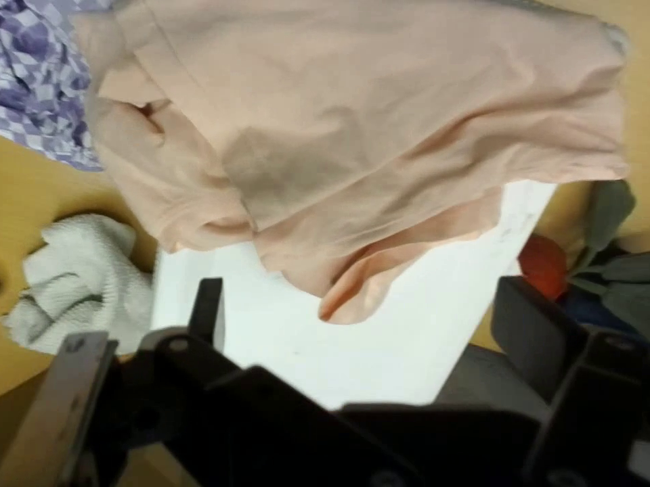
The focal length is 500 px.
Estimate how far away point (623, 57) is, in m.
0.301
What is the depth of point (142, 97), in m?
0.303
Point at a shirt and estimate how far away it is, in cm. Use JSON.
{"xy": [355, 114], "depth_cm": 30.1}
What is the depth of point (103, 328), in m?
0.521
